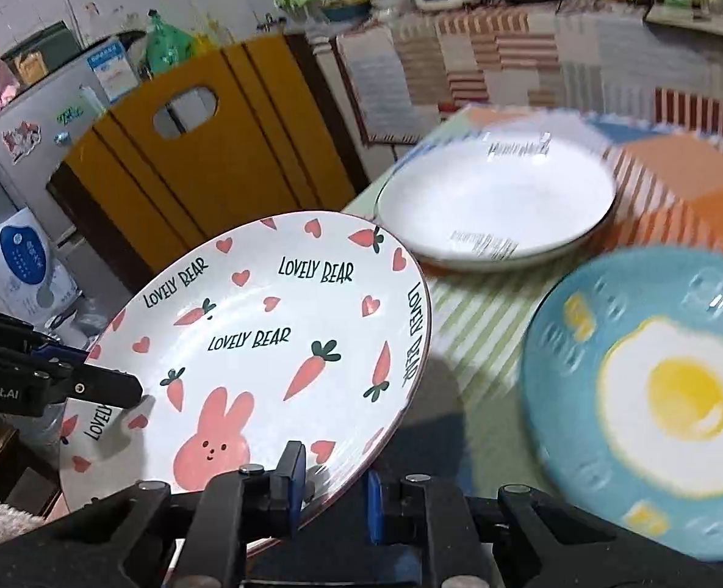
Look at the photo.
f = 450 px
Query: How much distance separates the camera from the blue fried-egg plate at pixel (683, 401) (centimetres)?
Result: 20.0 cm
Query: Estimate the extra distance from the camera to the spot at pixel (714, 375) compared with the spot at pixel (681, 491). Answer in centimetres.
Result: 3.6 cm
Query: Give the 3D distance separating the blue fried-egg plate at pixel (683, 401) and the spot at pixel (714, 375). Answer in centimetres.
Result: 3.0 cm
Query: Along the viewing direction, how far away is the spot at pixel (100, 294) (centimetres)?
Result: 120.6 cm
